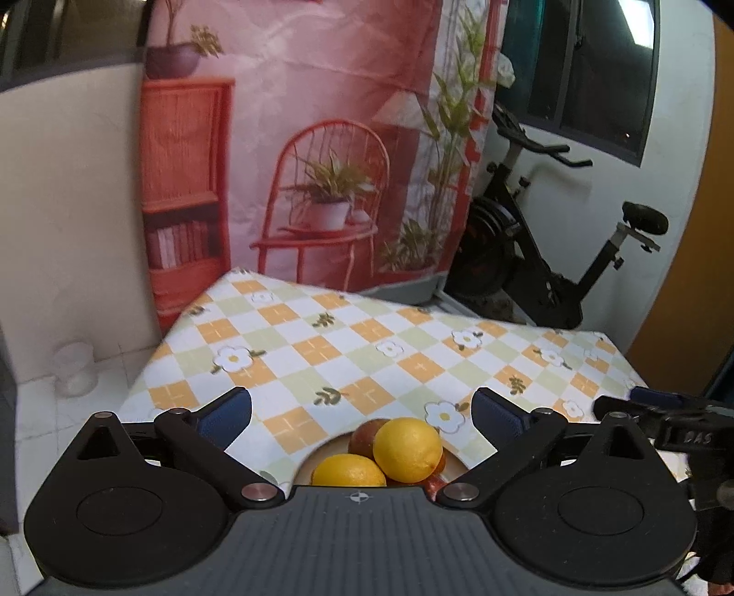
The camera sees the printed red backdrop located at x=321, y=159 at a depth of 868 mm.
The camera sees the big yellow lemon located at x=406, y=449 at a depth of 251 mm.
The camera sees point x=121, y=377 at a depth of 1005 mm.
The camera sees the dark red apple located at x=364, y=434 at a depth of 314 mm.
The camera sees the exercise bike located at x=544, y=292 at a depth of 1230 mm.
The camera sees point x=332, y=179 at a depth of 926 mm.
